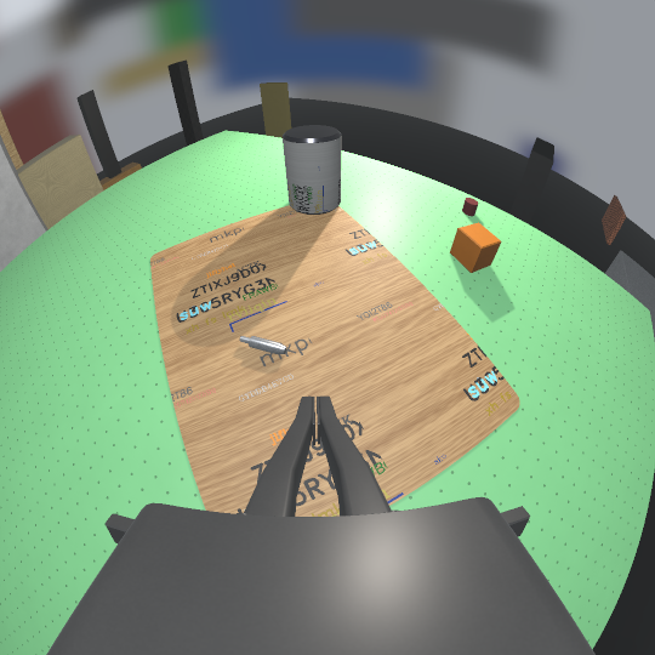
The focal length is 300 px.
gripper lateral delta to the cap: 0.232 metres to the right
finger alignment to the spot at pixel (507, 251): 0.264 metres to the right, then 0.117 metres up
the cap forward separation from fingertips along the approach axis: 0.246 metres
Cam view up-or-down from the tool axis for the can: up
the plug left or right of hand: left
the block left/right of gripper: right
